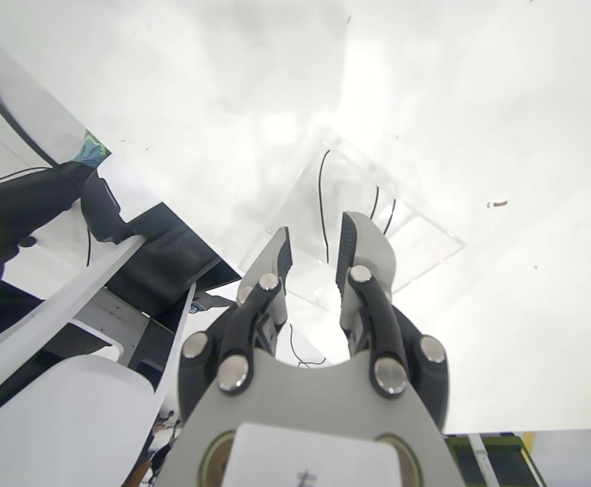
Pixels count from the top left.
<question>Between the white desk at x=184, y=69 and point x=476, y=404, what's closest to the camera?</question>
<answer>The white desk at x=184, y=69</answer>
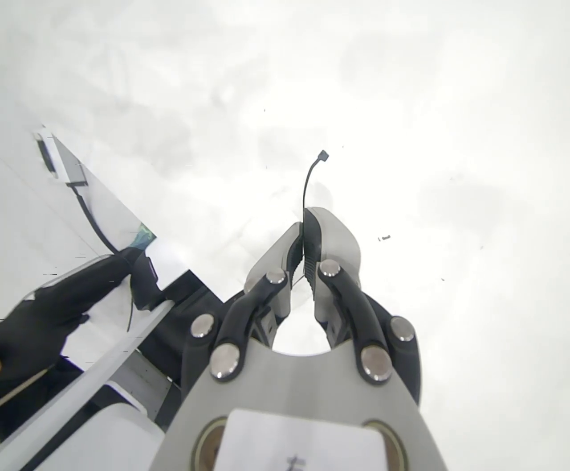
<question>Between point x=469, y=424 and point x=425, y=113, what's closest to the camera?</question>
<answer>Point x=425, y=113</answer>
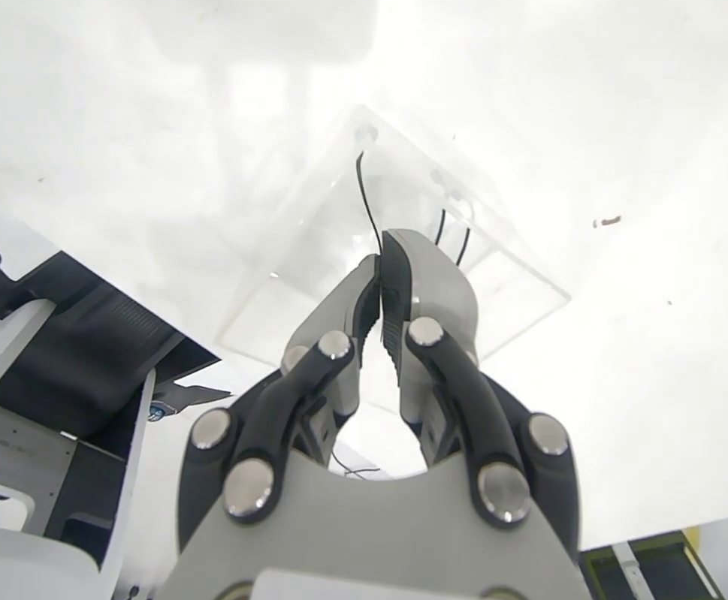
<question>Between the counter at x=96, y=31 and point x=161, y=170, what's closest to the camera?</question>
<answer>The counter at x=96, y=31</answer>
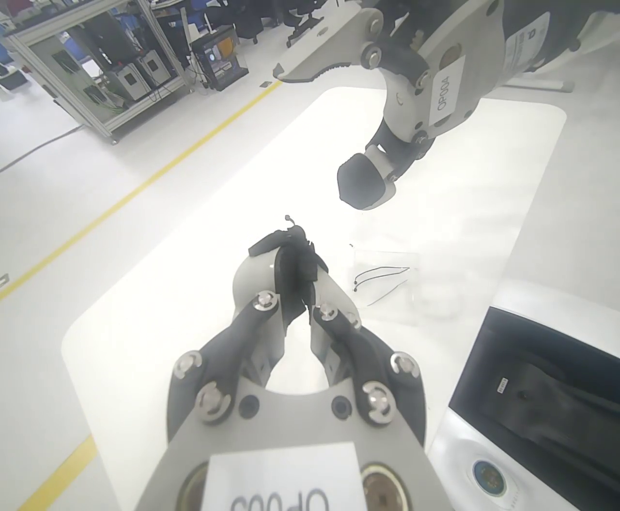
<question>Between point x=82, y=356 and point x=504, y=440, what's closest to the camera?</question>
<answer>Point x=82, y=356</answer>
